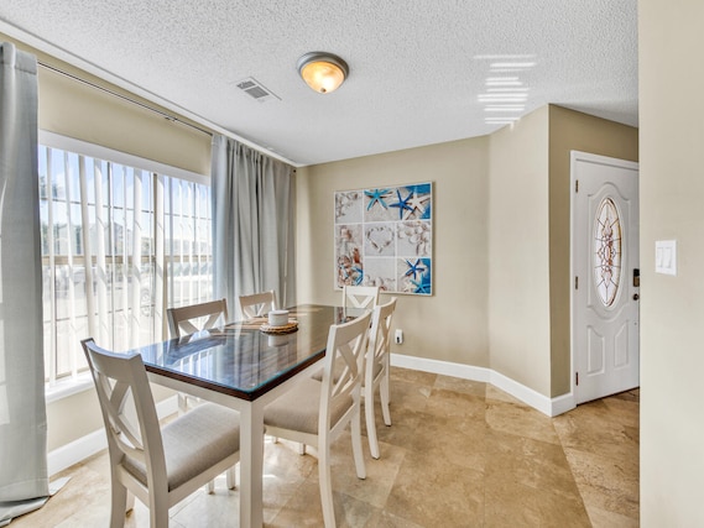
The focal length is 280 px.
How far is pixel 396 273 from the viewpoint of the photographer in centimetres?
312

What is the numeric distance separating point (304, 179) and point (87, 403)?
2.88m

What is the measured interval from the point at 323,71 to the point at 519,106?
1.56 m

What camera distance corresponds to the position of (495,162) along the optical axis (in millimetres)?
2604

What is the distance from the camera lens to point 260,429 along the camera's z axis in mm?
1059

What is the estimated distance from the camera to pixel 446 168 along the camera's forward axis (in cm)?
286

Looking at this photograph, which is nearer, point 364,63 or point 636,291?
point 364,63

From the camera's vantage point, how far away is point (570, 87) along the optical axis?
6.04 feet

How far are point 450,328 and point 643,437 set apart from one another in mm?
1907

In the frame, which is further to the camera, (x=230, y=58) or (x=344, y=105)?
(x=344, y=105)

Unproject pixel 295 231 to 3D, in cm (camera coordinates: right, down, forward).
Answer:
(-73, -42, 373)

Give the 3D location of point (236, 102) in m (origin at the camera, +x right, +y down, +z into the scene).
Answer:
(-0.86, -1.22, 2.17)

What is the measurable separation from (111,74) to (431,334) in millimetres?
3275

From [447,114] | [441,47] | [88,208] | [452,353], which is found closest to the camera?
[441,47]

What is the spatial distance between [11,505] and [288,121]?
2.82 metres

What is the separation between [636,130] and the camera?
232 cm

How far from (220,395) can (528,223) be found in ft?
7.99

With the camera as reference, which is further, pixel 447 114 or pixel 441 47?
pixel 447 114

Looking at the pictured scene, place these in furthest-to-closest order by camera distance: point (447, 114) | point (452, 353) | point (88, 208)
point (452, 353) > point (447, 114) > point (88, 208)

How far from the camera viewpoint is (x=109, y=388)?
109 centimetres

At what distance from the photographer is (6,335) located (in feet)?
4.86

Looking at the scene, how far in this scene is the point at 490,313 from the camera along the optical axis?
270 centimetres

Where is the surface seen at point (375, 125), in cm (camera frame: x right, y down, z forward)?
(22, -123, 249)
